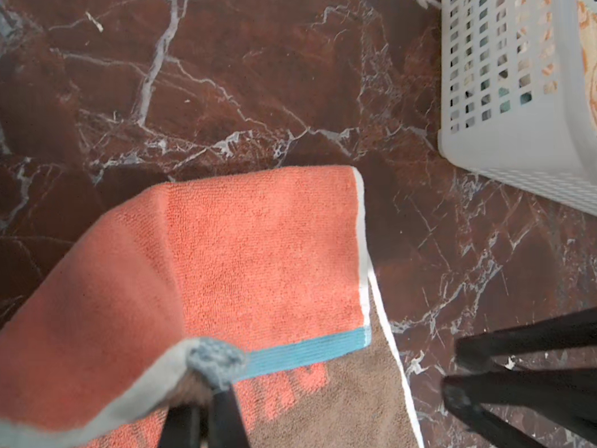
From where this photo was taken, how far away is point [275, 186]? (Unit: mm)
It's 227 mm away.
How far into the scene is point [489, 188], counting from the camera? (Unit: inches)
I'd estimate 14.7 in.
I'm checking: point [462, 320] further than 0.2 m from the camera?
yes
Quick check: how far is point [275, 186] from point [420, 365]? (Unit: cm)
Just about 16.5 cm.
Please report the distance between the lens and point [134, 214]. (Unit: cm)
It's roughly 17.3 cm from the lens.
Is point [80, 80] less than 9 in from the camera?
yes
